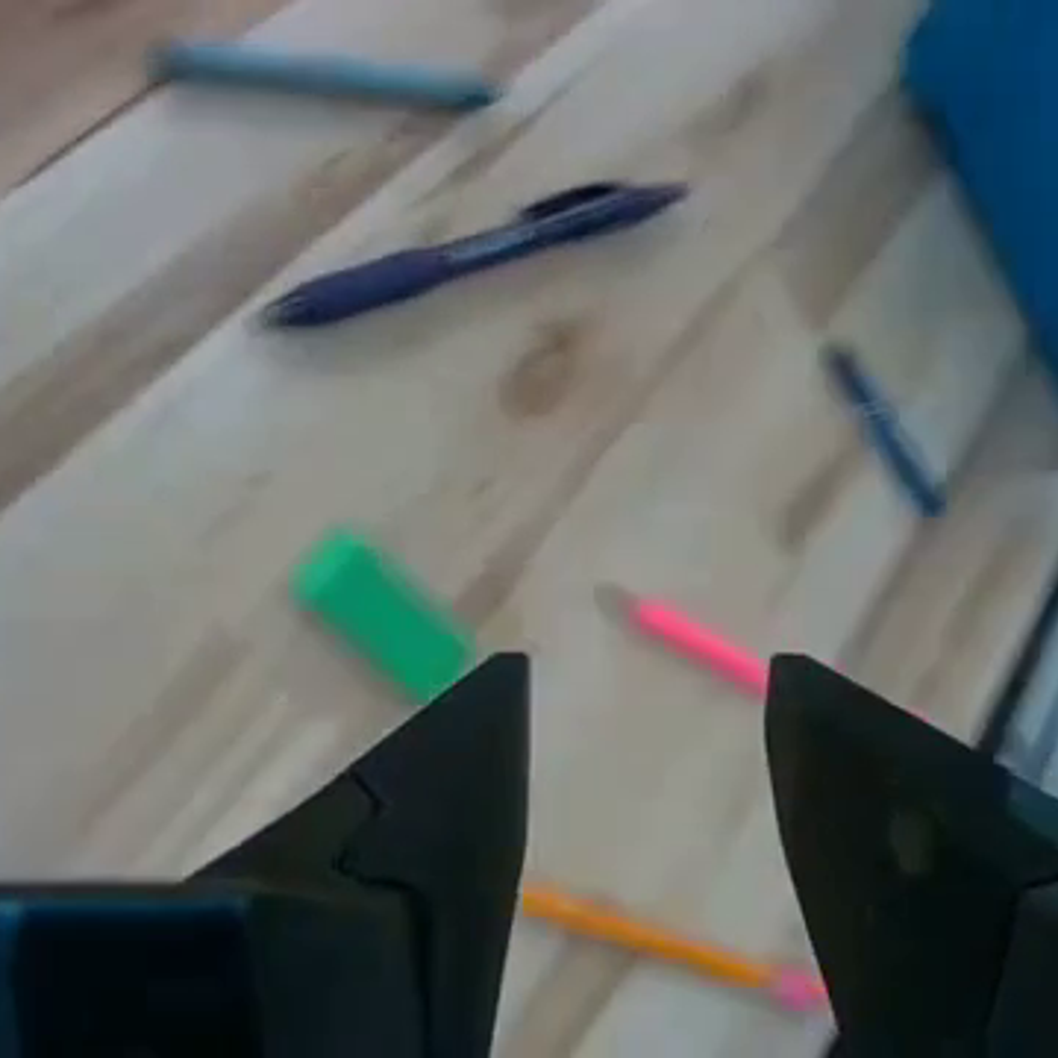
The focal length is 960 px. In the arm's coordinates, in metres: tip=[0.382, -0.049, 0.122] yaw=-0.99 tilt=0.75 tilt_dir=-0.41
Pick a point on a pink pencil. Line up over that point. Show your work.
Pink pencil: at (689, 639)
Where the gripper would land: (256, 637)
Offset right in the picture ≈ 0.134 m
Offset up in the picture ≈ -0.007 m
Picture right, in the arm's axes = (cos(yaw), sin(yaw)) = (cos(-0.99), sin(-0.99)) = (0.549, -0.836)
Picture up, in the arm's axes = (-sin(yaw), cos(yaw)) = (0.836, 0.549)
Move = offset right × picture right + offset up × picture up = 0.134 × (0.549, -0.836) + (-0.007) × (0.836, 0.549) = (0.068, -0.116) m
Target = tip + move = (0.382, -0.049) + (0.068, -0.116) = (0.450, -0.165) m
Length of the move = √(0.068² + (-0.116)²) = 0.134 m
Lined up before moving (within 0.02 m)? 0.134 ≥ 0.02, so no
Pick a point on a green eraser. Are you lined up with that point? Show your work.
Green eraser: at (380, 615)
Where the gripper would land: (256, 637)
Offset right in the picture ≈ 0.029 m
Offset up in the picture ≈ 0.004 m
Picture right, in the arm's axes = (cos(yaw), sin(yaw)) = (cos(-0.99), sin(-0.99)) = (0.549, -0.836)
Picture up, in the arm's axes = (-sin(yaw), cos(yaw)) = (0.836, 0.549)
Move = offset right × picture right + offset up × picture up = 0.029 × (0.549, -0.836) + 0.004 × (0.836, 0.549) = (0.019, -0.022) m
Target = tip + move = (0.382, -0.049) + (0.019, -0.022) = (0.401, -0.071) m
Length of the move = √(0.019² + (-0.022)²) = 0.029 m
Lined up (within 0.02 m)? 0.029 ≥ 0.02, so no
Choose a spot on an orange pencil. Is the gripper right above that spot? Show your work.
Orange pencil: at (659, 941)
Where the gripper would land: (256, 637)
Offset right in the picture ≈ 0.124 m
Offset up in the picture ≈ -0.098 m
Picture right, in the arm's axes = (cos(yaw), sin(yaw)) = (cos(-0.99), sin(-0.99)) = (0.549, -0.836)
Picture up, in the arm's axes = (-sin(yaw), cos(yaw)) = (0.836, 0.549)
Move = offset right × picture right + offset up × picture up = 0.124 × (0.549, -0.836) + (-0.098) × (0.836, 0.549) = (-0.014, -0.157) m
Target = tip + move = (0.382, -0.049) + (-0.014, -0.157) = (0.368, -0.206) m
Length of the move = √((-0.014)² + (-0.157)²) = 0.158 m
Lined up (within 0.02 m)? 0.158 ≥ 0.02, so no
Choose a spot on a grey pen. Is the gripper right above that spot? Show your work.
Grey pen: at (321, 74)
Where the gripper would land: (256, 637)
Offset right in the picture ≈ 0.011 m
Offset up in the picture ≈ 0.134 m
Picture right, in the arm's axes = (cos(yaw), sin(yaw)) = (cos(-0.99), sin(-0.99)) = (0.549, -0.836)
Picture up, in the arm's axes = (-sin(yaw), cos(yaw)) = (0.836, 0.549)
Move = offset right × picture right + offset up × picture up = 0.011 × (0.549, -0.836) + 0.134 × (0.836, 0.549) = (0.118, 0.064) m
Target = tip + move = (0.382, -0.049) + (0.118, 0.064) = (0.500, 0.015) m
Length of the move = √(0.118² + 0.064²) = 0.134 m
Lined up (within 0.02 m)? 0.134 ≥ 0.02, so no
